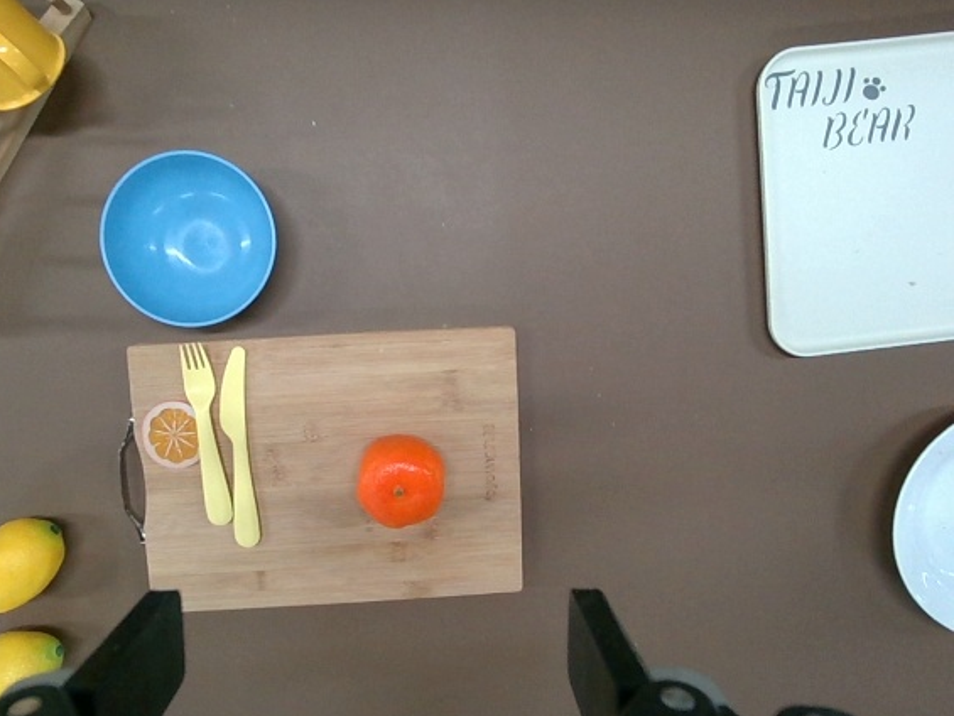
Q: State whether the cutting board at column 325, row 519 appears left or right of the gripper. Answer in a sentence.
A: Relative to the end effector, the cutting board at column 325, row 519 falls on the left.
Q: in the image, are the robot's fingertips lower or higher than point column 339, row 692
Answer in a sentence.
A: The robot's fingertips are higher in the image.
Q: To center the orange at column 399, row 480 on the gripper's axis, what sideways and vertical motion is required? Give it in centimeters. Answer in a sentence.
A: It's 0.6 cm to the left and 6.4 cm down in the gripper's frame.
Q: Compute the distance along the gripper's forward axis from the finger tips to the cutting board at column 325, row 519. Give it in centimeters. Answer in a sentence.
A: Along where the gripper points, the separation between its tips and the cutting board at column 325, row 519 is 39.6 cm.
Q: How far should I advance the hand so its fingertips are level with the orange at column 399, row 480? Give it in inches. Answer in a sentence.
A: Measured along the approach axis, the fingertips are short of the orange at column 399, row 480 by 13.4 in.
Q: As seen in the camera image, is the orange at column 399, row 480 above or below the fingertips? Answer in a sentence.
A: In the camera image, the orange at column 399, row 480 is above the fingertips.
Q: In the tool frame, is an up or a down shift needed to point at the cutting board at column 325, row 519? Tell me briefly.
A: It's down.
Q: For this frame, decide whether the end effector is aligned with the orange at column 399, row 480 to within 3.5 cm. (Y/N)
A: N
